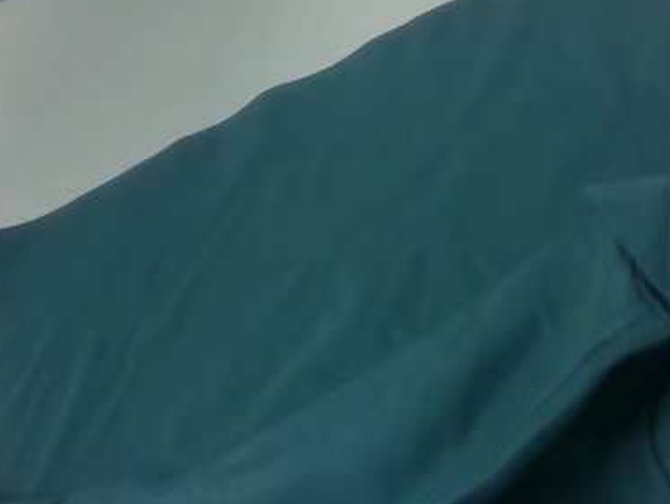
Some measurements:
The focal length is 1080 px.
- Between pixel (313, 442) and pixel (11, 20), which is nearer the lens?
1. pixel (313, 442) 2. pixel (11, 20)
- 1
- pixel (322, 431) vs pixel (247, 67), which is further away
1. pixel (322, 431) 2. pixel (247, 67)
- 2
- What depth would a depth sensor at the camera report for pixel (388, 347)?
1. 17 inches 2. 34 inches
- 1
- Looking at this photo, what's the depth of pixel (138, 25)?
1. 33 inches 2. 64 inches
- 1
